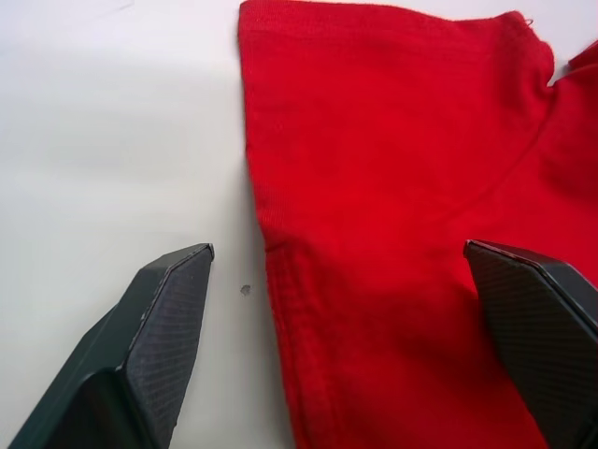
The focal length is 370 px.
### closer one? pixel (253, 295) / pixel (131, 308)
pixel (131, 308)

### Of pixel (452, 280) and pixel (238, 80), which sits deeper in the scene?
pixel (238, 80)

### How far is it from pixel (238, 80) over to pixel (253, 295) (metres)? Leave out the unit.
0.080

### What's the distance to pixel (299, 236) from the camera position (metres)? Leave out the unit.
0.099

